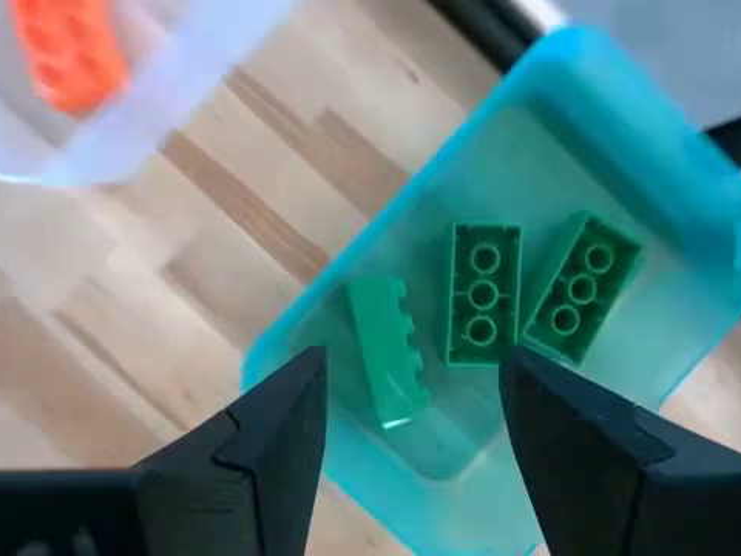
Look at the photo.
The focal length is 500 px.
Which way should the camera turn, left or right, for the green block at (483, 277) to still be visible after whatever is at the centre of the current view has left the frame?
[A] right [B] left

[A]

To push the green block at (483, 277) off the farther of the photo's left and right edges, which side of it do I poke, left or right?
[A] right [B] left

[A]

